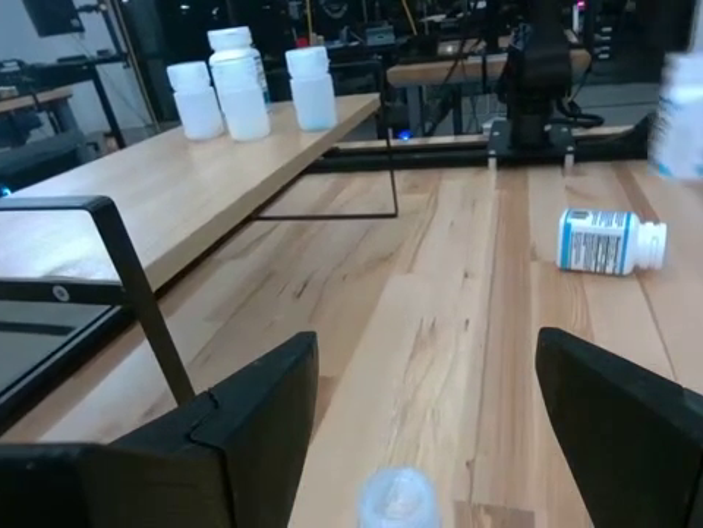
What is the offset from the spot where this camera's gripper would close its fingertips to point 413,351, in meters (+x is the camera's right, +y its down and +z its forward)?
(0.030, 0.046, 0.247)

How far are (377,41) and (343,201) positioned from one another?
310.7 centimetres

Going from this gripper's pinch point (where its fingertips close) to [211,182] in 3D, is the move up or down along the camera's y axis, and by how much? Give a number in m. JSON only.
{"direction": "up", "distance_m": 0.071}

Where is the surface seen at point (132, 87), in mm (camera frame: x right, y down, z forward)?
(-1614, -1307, 3620)

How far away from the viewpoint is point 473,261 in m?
0.461

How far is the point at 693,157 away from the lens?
1.009 feet

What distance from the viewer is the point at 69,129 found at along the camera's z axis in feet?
11.165

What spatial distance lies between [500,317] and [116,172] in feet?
1.029

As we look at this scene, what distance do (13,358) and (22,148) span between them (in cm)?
328.0

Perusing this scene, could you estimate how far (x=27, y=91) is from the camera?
305.8 cm

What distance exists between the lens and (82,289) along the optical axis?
0.201 m

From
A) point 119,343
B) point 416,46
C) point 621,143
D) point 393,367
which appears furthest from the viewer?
point 416,46

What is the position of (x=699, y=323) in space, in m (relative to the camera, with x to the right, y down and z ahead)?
(0.255, 0.043, 0.328)

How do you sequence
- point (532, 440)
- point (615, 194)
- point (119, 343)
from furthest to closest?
point (615, 194)
point (119, 343)
point (532, 440)

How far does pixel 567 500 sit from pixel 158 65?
159.10 inches

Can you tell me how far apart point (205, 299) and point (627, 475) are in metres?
0.448

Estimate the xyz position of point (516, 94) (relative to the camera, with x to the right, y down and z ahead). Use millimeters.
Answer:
(232, -237, 652)

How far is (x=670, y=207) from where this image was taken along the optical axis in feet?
1.628

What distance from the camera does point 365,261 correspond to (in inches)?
19.59

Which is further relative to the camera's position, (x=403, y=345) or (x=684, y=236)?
(x=684, y=236)

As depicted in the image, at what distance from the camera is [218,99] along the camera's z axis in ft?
1.366

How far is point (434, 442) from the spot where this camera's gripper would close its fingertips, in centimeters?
19.4

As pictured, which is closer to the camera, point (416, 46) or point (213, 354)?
point (213, 354)

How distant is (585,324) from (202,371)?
297 millimetres

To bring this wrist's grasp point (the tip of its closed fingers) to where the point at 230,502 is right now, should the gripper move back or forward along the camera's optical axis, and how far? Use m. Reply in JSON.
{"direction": "back", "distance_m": 0.046}

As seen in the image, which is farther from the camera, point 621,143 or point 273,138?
point 621,143

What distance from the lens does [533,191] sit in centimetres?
59.3
